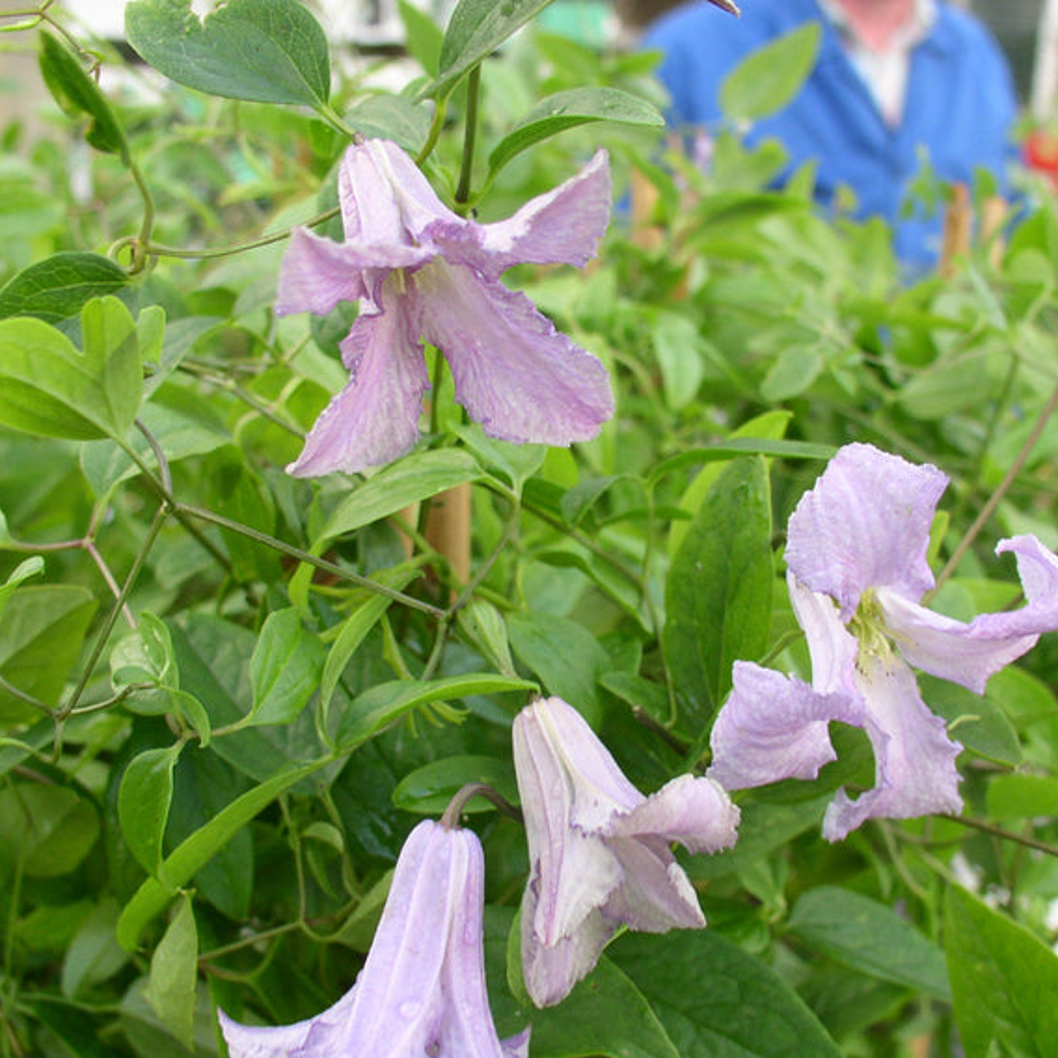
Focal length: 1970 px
Q1. Please give distance of the wooden support stake @ (453, 529) from the green leaf @ (721, 587). Measure in inches. Reply in plain English.
A1. 2.2 in

Q2. What's the depth to the green leaf @ (721, 587)? Measure in inches. Reply in plain English.
A2. I'd estimate 13.6 in.

Q3. So how far away from us is the clematis flower @ (880, 641) in this picture? Measure in inches. Reply in plain English.
A3. Depth: 13.4 in.

Q4. Determine whether the wooden support stake @ (453, 529) is located at a distance greater than 8.1 in from the camera. (Y/N)
A4. Y

Q5. Depth check: is the spot at (712, 623) in front of the spot at (1040, 794) from the camera's point of view? (Y/N)
A5. Y

Q6. Distance of the spot at (708, 1038) from the lens? Measure in inches. Reply in plain English.
A6. The depth is 13.3 in.

